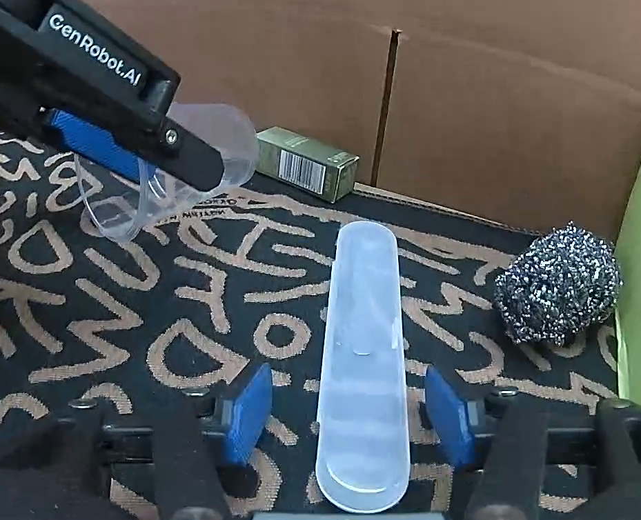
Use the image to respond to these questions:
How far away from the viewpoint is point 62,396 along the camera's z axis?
166 millimetres

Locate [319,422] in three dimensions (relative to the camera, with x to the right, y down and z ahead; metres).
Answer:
(-0.001, 0.052, 0.158)

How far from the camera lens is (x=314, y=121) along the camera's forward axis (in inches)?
12.01

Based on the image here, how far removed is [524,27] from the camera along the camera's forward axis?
9.41 inches

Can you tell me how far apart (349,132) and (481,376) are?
171 millimetres

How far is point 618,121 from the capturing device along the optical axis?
0.828ft

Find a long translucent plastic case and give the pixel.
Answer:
(364,366)

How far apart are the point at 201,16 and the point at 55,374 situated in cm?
22.0

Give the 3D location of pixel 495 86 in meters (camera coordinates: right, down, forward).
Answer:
(0.097, -0.097, 0.264)

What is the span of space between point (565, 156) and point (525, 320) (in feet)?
0.402

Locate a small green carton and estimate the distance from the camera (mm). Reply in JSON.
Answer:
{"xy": [309, 163], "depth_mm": 291}

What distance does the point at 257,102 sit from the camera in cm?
30.7

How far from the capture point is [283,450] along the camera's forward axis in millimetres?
162

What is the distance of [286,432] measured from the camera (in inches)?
6.61

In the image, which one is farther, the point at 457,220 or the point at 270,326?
the point at 457,220

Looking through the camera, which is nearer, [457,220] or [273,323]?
[273,323]

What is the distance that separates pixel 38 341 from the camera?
18.5cm

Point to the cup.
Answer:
(235, 138)

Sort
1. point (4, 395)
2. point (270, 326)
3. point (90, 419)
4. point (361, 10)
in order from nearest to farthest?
point (90, 419)
point (4, 395)
point (270, 326)
point (361, 10)

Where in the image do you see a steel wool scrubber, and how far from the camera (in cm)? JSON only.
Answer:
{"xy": [557, 287], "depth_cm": 20.6}

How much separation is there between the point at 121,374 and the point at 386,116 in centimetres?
20.4
